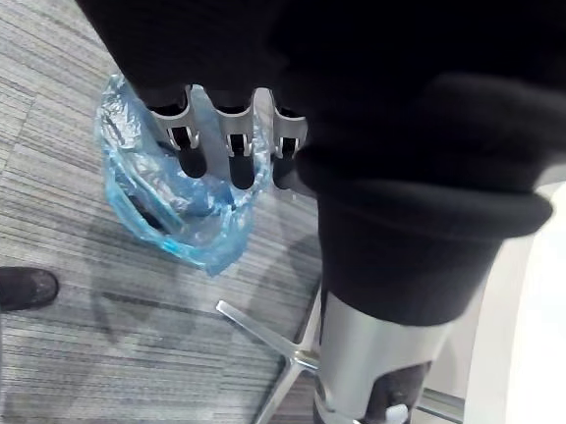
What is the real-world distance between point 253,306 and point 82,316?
31.6cm

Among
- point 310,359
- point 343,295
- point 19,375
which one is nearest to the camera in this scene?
point 343,295

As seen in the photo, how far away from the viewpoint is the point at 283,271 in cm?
72.1

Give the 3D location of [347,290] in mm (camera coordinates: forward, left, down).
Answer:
(61, -14, 17)

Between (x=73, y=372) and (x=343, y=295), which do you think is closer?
(x=343, y=295)

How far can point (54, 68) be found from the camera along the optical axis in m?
0.529

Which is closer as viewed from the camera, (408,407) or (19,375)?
(408,407)

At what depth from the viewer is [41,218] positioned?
0.497 meters

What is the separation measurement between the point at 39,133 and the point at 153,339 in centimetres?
40.2

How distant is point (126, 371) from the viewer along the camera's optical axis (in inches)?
20.92

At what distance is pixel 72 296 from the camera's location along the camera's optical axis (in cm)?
50.4

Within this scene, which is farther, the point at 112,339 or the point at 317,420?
the point at 112,339

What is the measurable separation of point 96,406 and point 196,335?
0.189 m

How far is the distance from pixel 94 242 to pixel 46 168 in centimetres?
14.1

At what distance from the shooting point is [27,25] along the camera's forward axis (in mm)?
517

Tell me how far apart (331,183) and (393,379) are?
44 mm

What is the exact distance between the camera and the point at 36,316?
18.87 inches

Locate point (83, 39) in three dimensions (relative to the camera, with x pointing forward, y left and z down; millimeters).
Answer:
(557, 356, -307)

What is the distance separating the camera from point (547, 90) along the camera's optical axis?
0.042m

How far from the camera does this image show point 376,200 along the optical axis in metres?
0.050

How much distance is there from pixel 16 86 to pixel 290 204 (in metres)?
0.548

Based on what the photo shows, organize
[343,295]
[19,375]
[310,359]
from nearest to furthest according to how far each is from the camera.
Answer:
[343,295], [19,375], [310,359]

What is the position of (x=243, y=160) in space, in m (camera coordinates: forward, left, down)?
(0.176, 0.023, -0.030)
